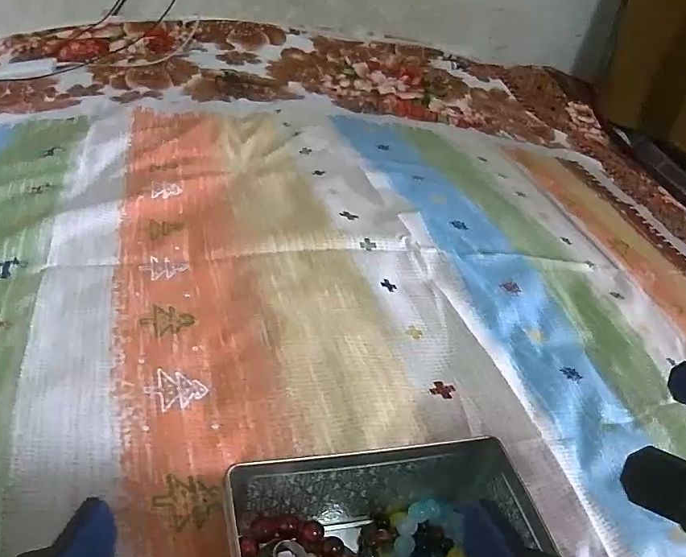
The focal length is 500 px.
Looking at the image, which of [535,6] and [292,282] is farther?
[535,6]

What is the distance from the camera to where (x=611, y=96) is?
3.643 ft

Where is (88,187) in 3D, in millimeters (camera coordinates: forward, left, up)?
(488, 272, 111)

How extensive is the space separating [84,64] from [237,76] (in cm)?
30.4

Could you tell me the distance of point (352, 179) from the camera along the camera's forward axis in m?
0.605

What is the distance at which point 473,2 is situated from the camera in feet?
3.676

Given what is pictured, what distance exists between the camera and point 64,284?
35.6cm

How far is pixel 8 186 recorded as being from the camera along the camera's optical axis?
0.466 m

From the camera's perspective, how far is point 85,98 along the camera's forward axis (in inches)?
28.02

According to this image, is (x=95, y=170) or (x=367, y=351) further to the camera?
(x=95, y=170)

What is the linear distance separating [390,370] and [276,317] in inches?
3.78

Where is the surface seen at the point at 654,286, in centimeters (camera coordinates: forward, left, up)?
(61.7, -45.0, 1.0)

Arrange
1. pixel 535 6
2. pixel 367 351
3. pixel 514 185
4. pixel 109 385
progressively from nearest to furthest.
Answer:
1. pixel 109 385
2. pixel 367 351
3. pixel 514 185
4. pixel 535 6

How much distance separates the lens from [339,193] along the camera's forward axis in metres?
0.563

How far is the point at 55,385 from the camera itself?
0.899 feet

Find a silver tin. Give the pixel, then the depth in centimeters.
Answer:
(364, 473), 22.1 centimeters

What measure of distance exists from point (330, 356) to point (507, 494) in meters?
0.171

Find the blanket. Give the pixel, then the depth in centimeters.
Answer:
[199, 295], 38.2 centimeters

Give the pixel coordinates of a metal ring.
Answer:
(289, 556)

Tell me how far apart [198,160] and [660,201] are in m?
0.960
